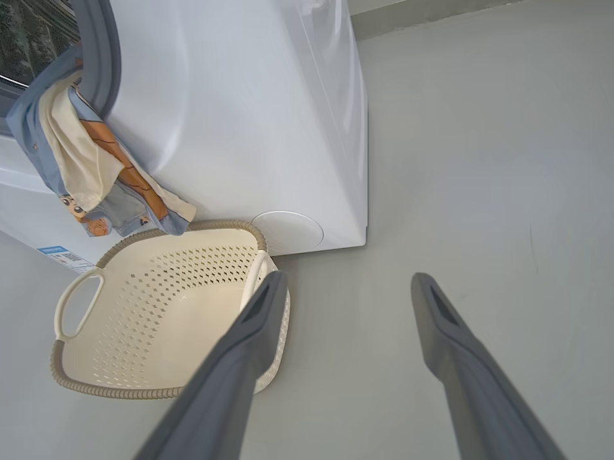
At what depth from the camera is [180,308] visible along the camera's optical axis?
557 mm

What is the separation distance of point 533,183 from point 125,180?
54.7 centimetres

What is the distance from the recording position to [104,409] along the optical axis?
498 mm

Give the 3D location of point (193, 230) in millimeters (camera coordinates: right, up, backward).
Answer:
(-158, -1, -456)

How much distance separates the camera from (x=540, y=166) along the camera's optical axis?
0.440 meters

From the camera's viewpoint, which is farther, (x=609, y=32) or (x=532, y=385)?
(x=609, y=32)

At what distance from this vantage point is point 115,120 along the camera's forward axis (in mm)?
351

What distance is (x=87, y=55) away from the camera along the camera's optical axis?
0.292m

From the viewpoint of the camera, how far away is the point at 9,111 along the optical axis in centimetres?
37.1

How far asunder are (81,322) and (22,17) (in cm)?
52.7

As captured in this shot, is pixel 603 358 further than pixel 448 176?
No

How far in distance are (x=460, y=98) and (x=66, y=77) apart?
0.616m

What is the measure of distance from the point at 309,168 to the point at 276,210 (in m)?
0.090

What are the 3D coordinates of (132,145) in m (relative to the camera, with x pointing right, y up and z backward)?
(-0.199, 0.097, -0.375)

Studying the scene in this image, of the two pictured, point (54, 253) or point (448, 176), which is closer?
point (448, 176)

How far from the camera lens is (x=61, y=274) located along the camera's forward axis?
72.4 cm

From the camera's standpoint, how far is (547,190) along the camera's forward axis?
1.366ft
